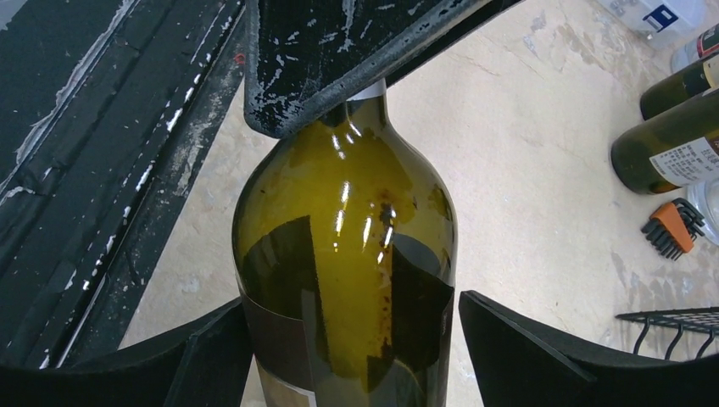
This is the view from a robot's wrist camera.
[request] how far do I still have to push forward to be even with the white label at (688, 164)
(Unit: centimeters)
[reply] About 17.8 centimeters.
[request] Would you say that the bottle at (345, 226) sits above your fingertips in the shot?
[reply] Yes.
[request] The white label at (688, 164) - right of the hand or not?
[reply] Yes.
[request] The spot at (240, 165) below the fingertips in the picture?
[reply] No.
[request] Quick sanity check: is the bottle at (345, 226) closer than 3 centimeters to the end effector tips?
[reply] No.
